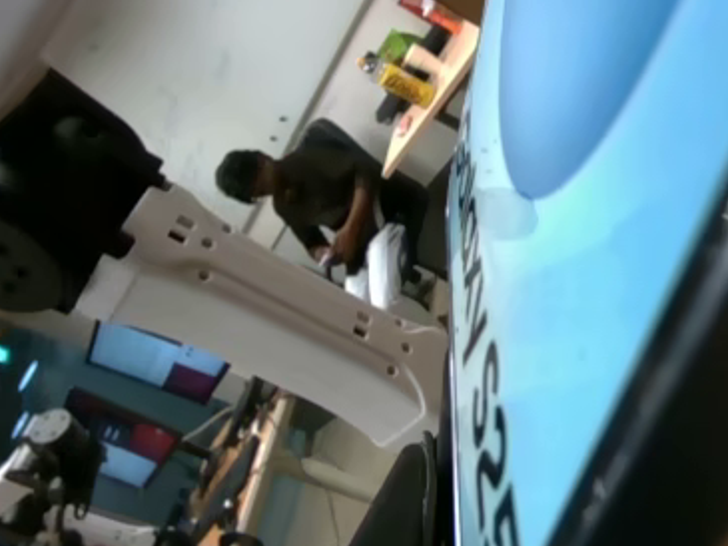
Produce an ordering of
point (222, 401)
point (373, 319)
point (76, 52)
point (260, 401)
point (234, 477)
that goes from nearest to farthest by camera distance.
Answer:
1. point (373, 319)
2. point (234, 477)
3. point (260, 401)
4. point (222, 401)
5. point (76, 52)

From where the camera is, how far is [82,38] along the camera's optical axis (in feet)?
9.59

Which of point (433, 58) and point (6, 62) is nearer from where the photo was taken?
point (6, 62)

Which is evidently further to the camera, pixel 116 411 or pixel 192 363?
pixel 116 411

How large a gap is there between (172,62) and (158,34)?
125 millimetres

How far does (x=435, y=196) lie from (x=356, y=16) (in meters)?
0.88

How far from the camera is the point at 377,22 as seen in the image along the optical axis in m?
2.73

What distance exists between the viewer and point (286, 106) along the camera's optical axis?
2980 millimetres

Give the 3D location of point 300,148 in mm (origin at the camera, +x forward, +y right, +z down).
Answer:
(2826, -263, -538)

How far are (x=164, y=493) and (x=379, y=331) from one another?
246.0 centimetres

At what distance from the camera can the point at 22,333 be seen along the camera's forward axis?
4141 mm

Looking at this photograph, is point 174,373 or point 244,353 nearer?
point 244,353

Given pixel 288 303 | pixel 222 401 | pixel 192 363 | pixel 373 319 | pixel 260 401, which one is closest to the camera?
pixel 288 303

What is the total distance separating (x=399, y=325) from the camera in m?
0.38

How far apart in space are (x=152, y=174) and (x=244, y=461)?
1.62 m

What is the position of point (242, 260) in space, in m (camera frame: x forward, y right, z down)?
(0.340, -0.060, -0.007)

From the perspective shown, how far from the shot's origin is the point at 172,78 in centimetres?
296.9

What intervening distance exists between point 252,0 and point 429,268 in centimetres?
135.9

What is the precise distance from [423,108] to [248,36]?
103.7 cm

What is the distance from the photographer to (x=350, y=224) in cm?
268.2

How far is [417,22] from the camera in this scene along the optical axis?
8.532ft

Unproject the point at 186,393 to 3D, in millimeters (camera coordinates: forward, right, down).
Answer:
(2293, -580, 400)

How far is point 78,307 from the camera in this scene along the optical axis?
0.32 m
